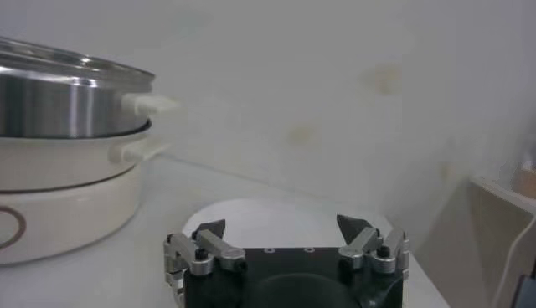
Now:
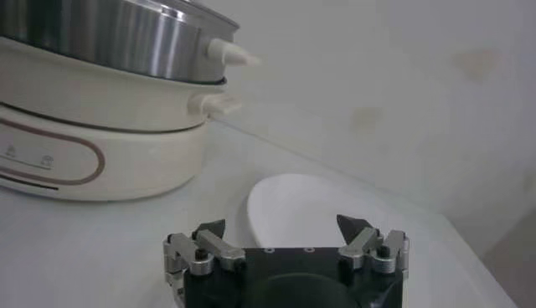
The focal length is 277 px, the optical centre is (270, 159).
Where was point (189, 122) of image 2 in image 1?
[115, 170]
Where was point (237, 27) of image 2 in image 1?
[153, 76]
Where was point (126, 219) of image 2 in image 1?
[58, 273]
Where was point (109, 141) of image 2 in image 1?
[28, 203]
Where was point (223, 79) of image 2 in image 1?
[147, 123]
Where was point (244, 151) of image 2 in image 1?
[187, 184]
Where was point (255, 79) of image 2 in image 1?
[193, 113]
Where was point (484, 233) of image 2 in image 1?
[415, 229]
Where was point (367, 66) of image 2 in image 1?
[292, 93]
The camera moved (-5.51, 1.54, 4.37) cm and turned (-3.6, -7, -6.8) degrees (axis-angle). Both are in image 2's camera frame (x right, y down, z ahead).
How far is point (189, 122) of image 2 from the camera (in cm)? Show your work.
Match in image 1: (115, 170)
Lens distortion: small
Corrected for the turn = (115, 170) rotated by (3.6, 7, 6.8) degrees = (157, 137)
Shift in x = 157 - 189 = -32 px
Pixels from centre = 157 - 270 = -113 px
Depth = (focal length * move right - pixels from centre * move ahead) / shift = (277 * (-5.51) - (-113) * 4.37) / (-32) = (-1526.27 - (-493.81)) / (-32) = -1032.46 / (-32) = 32.3 cm
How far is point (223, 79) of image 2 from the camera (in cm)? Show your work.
Match in image 1: (147, 123)
Lens distortion: small
Corrected for the turn = (147, 123) rotated by (3.6, 7, 6.8) degrees = (190, 95)
Shift in x = 190 - 223 = -33 px
Pixels from centre = 190 - 270 = -80 px
Depth = (focal length * move right - pixels from centre * move ahead) / shift = (277 * (-5.51) - (-80) * 4.37) / (-33) = (-1526.27 - (-349.6)) / (-33) = -1176.67 / (-33) = 35.7 cm
